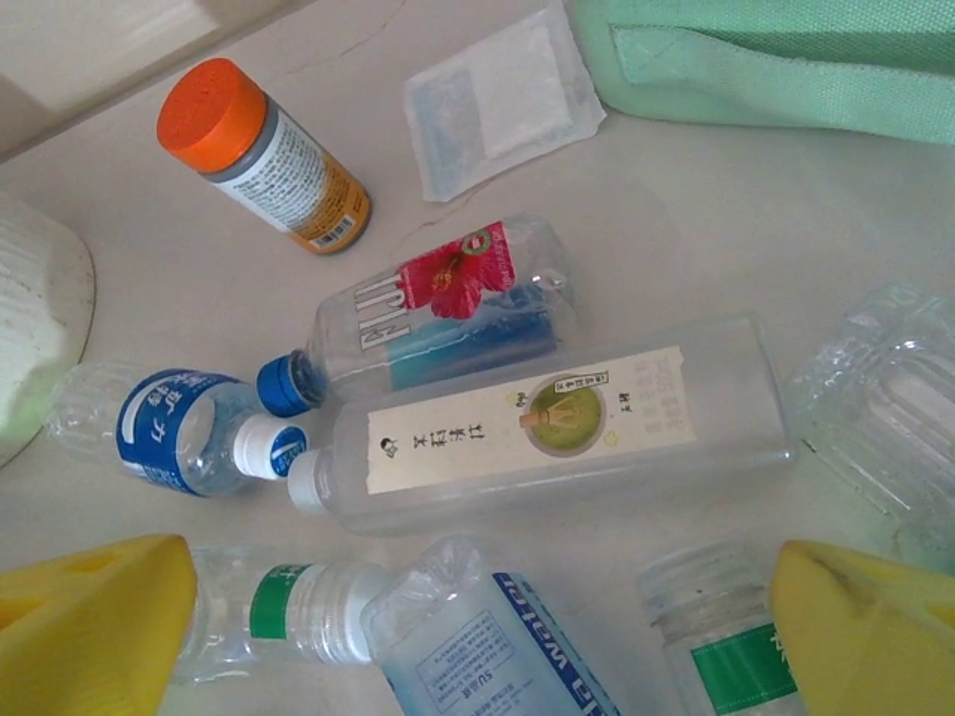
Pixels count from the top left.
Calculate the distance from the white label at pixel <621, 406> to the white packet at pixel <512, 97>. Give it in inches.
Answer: about 8.2 inches
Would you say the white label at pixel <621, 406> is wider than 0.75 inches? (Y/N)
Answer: Y
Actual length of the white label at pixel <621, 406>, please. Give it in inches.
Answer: about 4.7 inches
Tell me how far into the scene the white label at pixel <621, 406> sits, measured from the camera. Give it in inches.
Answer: about 7.7 inches
